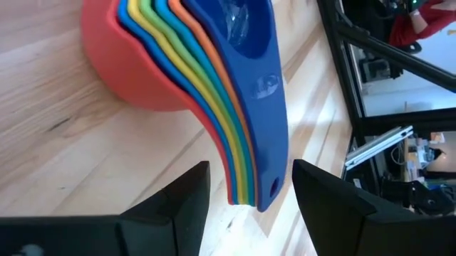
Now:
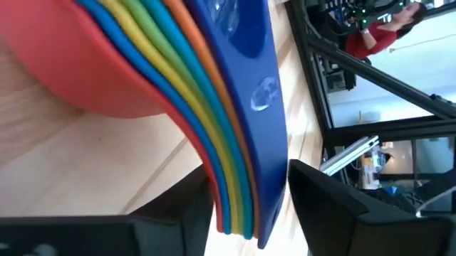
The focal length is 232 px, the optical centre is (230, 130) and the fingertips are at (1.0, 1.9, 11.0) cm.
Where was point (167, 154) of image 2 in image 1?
[197, 132]
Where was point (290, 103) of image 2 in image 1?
[315, 91]
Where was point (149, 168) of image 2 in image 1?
[179, 145]
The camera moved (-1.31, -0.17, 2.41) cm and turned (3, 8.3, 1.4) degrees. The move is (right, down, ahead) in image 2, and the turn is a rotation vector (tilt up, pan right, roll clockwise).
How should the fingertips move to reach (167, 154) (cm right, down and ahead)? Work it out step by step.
Same point in image 1: (197, 132)
Lens distortion: small
Corrected for the turn = (197, 132) rotated by (-3, -8.3, -1.4) degrees = (162, 146)
Shift in y = 146 - 154 = -8 px, too small to triangulate
Depth by eye ≈ 13.4 cm
Right of the camera = (x - centre x) * depth / focal length = (167 - 230) * 13.4 / 232 = -3.6 cm
Down from the camera = (y - centre y) * depth / focal length = (154 - 130) * 13.4 / 232 = 1.4 cm
Offset = (right, down, depth) - fingertips = (-3.6, 1.4, 13.4) - (1.0, 1.9, 11.0) = (-4.6, -0.5, 2.4) cm
Between the fingers? no
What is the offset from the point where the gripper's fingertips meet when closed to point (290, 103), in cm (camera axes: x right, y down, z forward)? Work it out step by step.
Same point in image 1: (315, 91)
Lens distortion: small, but the parallax is too slight for a reliable depth
Depth by eye ≈ 35.0 cm
Right of the camera = (x - centre x) * depth / focal length = (290 - 230) * 35.0 / 232 = 9.1 cm
Down from the camera = (y - centre y) * depth / focal length = (103 - 130) * 35.0 / 232 = -4.1 cm
Offset = (right, down, depth) - fingertips = (9.1, -4.1, 35.0) - (1.0, 1.9, 11.0) = (8.1, -6.0, 24.0) cm
Between the fingers? no
